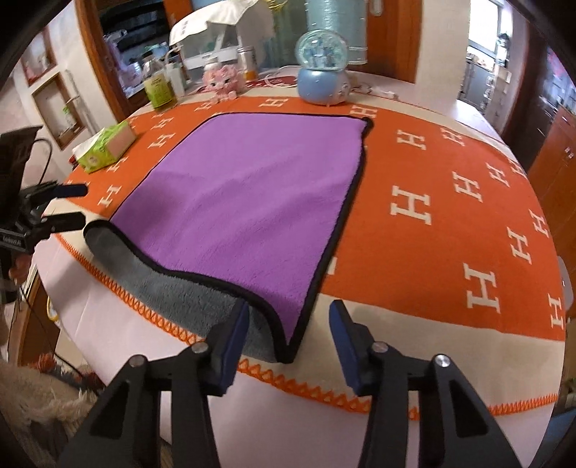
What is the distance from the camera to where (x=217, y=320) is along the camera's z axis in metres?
0.143

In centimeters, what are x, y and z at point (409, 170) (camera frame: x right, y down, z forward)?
(15.1, -9.7, 23.4)

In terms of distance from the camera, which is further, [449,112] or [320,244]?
[449,112]

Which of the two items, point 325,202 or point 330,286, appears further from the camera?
point 325,202

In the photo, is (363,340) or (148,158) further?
(148,158)

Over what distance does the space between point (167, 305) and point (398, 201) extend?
0.240m

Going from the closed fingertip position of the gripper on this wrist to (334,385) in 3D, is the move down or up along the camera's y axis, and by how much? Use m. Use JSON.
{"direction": "down", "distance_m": 0.060}

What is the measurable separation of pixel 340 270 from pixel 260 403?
121mm

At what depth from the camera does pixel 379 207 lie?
0.676ft

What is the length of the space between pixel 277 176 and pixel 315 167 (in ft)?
0.148

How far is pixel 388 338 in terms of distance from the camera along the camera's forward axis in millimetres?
142

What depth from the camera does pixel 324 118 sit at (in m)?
0.298

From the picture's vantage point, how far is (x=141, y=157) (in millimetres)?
324

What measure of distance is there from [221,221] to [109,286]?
0.513 ft

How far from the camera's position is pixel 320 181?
22.3cm

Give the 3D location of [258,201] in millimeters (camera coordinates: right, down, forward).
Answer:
(-30, -46, 216)

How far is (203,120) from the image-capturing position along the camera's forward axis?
1.187 ft

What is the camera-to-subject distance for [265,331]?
133 millimetres

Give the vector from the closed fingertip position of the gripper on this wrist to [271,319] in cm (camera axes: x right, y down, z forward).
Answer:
(-1.2, 0.8, 0.3)

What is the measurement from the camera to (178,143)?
313 mm

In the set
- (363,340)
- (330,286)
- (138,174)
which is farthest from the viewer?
(138,174)

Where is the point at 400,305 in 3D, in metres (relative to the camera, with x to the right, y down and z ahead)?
(0.088, 0.046, 0.154)

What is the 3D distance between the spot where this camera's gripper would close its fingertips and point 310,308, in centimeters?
3.4

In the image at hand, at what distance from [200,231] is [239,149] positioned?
0.444 ft

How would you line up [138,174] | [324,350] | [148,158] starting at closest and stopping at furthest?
[324,350], [138,174], [148,158]

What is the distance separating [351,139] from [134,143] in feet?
1.520

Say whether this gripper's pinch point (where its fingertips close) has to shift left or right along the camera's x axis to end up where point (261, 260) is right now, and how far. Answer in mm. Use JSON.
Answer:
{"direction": "left", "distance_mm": 24}
